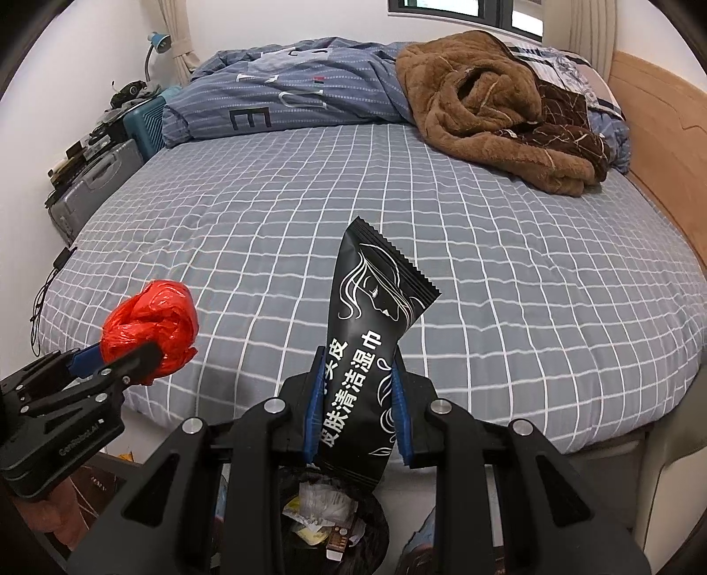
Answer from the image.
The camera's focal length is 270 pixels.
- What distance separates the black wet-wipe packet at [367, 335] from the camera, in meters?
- approx. 0.106 m
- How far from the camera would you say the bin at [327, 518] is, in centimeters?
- approx. 39.9 cm
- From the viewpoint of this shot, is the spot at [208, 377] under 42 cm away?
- yes
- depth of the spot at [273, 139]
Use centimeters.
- approx. 72.8 cm
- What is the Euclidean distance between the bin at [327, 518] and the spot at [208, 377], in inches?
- approx. 15.8 in
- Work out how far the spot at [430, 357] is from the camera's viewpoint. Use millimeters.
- approx. 269 mm
